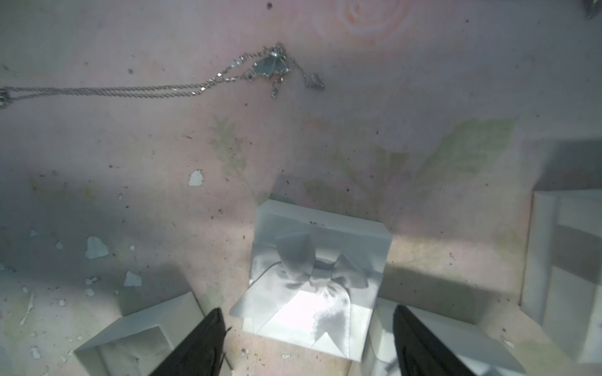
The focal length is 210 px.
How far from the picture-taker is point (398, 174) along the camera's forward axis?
13.0cm

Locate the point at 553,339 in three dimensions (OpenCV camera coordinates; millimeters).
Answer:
(141, 76, 119)

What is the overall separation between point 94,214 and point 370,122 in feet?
0.683

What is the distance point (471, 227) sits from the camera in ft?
0.427

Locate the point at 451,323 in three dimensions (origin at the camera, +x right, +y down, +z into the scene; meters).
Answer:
(0.094, 0.076, 0.134)

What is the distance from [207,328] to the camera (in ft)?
0.263

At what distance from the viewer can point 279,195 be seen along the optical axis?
14.1cm

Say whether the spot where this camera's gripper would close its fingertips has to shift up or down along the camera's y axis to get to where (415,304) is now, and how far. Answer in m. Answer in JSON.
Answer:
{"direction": "down", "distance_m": 0.018}

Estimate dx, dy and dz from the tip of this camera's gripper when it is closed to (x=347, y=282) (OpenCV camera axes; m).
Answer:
(0.024, -0.006, 0.022)

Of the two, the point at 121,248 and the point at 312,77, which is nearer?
the point at 312,77

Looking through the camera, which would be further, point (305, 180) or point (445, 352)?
point (305, 180)

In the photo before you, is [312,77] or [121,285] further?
[121,285]

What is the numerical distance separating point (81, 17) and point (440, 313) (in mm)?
297

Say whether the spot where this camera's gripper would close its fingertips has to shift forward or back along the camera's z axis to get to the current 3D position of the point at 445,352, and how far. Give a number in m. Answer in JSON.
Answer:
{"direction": "back", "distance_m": 0.027}

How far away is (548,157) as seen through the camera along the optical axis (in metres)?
0.120

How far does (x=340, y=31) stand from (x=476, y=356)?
7.10 inches

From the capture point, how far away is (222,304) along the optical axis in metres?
0.160

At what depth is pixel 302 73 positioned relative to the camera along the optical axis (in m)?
0.128

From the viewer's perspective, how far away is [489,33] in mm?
114

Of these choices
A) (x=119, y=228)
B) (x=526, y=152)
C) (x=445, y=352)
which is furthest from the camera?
(x=119, y=228)

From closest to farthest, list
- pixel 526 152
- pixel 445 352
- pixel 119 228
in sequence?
pixel 445 352, pixel 526 152, pixel 119 228

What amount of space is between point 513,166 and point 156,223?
9.22 inches

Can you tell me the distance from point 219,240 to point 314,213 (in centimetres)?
7.3

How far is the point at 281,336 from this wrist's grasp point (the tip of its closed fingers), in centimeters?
4.8

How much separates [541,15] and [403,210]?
116 millimetres

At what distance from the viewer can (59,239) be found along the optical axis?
0.550 feet

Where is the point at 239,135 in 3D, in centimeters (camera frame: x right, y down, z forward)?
(-4.2, -3.6, 13.8)
